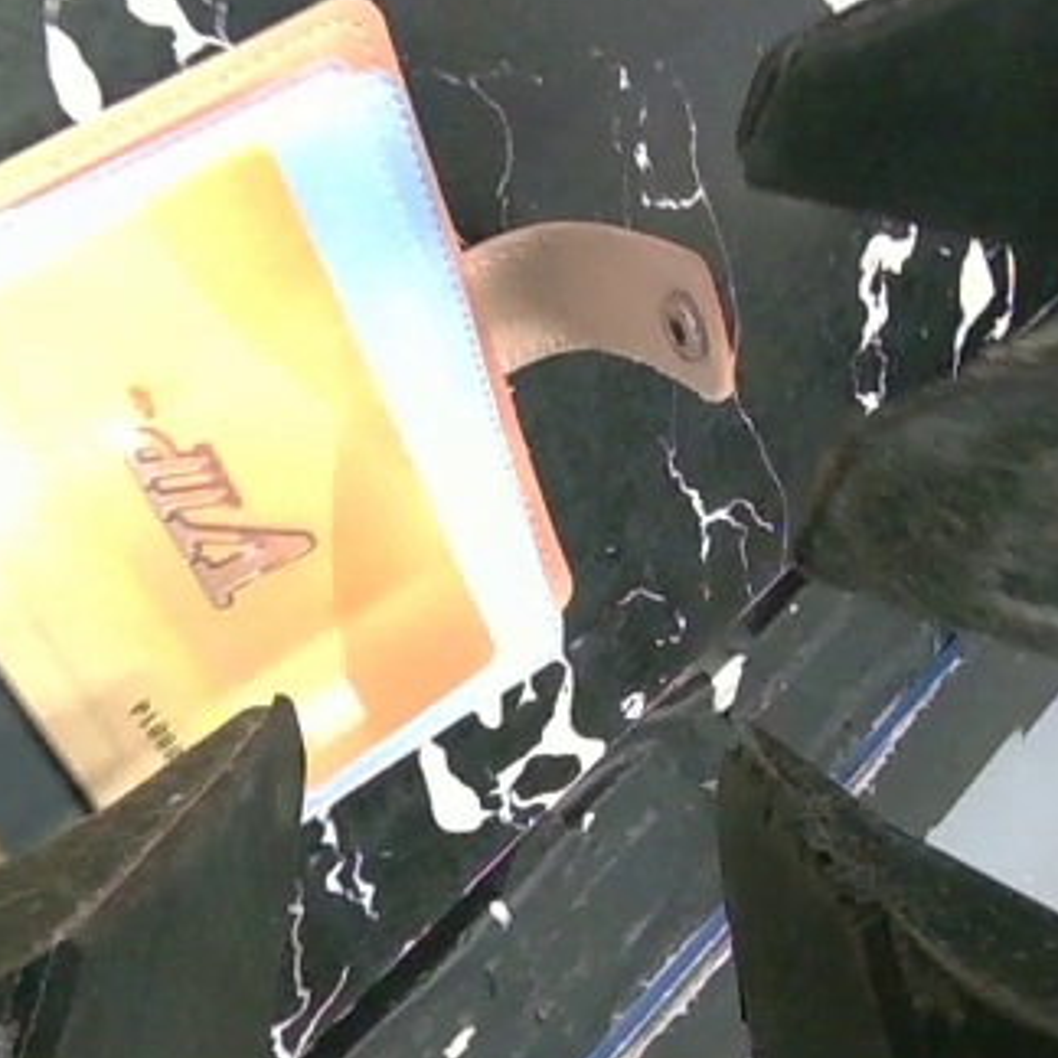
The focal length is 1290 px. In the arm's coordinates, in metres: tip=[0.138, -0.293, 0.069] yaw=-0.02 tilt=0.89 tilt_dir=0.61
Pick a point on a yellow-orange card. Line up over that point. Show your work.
Yellow-orange card: at (138, 458)
Spot straight below the gripper: (278, 628)
Offset right in the image ≈ -0.017 m
Offset up in the image ≈ 0.028 m
Image right, in the arm's axes = (cos(yaw), sin(yaw)) = (cos(-0.02), sin(-0.02)) = (1.000, -0.020)
Image up, in the arm's axes = (-sin(yaw), cos(yaw)) = (0.020, 1.000)
Move = offset right * image right + offset up * image up = -0.017 * (1.000, -0.020) + 0.028 * (0.020, 1.000) = (-0.016, 0.028) m
New position = tip + move = (0.138, -0.293) + (-0.016, 0.028) = (0.122, -0.265) m
Distance to move = sqrt((-0.016)^2 + 0.028^2) = 0.032 m
Lined up already (within 0.02 m)? 0.032 >= 0.02, so no
